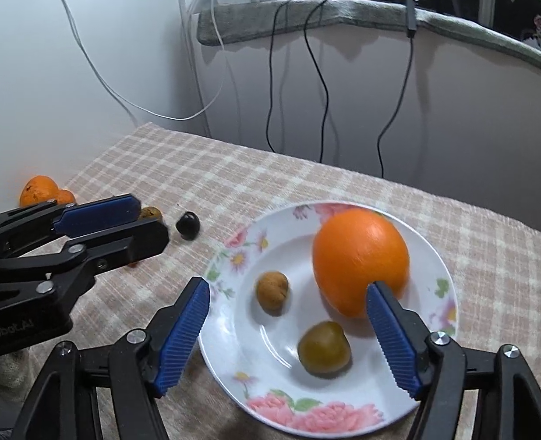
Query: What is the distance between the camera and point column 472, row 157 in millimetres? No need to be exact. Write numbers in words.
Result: three hundred fifty-two millimetres
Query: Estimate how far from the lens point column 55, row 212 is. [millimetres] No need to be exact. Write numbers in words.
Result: one hundred twenty-nine millimetres
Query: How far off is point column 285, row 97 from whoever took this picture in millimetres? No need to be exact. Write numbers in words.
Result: four hundred eighty-one millimetres
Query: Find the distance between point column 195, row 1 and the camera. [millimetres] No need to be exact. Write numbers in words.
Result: four hundred twenty-nine millimetres
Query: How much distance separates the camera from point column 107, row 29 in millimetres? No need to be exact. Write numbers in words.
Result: three hundred twenty millimetres
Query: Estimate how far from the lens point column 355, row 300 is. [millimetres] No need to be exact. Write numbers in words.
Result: one hundred forty-seven millimetres
